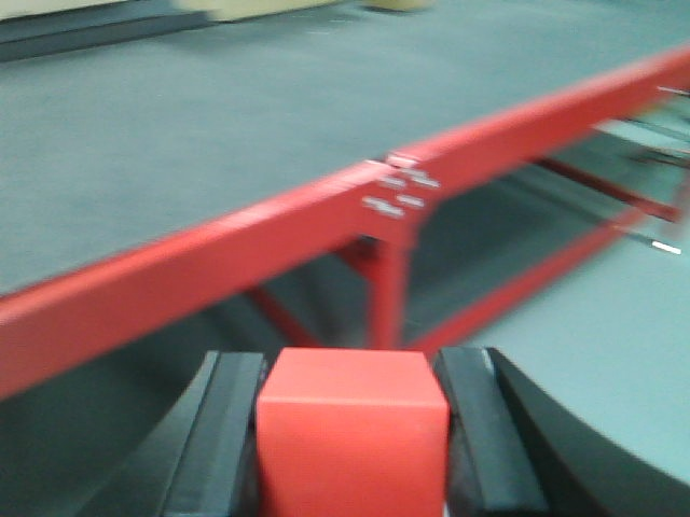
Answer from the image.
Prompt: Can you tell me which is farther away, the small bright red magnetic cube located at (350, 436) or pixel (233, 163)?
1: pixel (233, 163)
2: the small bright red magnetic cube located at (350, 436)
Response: 1

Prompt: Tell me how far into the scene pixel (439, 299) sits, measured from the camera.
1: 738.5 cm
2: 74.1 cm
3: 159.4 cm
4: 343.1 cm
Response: 3

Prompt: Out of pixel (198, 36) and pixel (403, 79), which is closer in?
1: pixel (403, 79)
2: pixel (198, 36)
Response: 1

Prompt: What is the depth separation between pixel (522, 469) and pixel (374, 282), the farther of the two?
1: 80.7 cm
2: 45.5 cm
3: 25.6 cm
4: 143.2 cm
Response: 1

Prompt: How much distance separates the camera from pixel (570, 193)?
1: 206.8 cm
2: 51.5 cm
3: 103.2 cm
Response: 1

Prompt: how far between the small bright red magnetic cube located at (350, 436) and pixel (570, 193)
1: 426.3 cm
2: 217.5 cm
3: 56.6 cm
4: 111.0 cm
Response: 2

